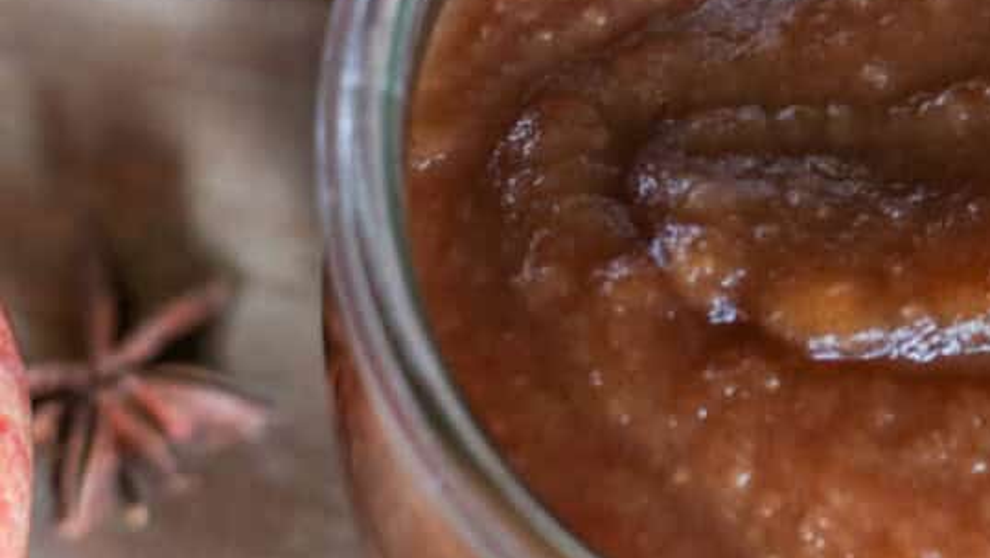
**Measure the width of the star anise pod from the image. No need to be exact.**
1 inch

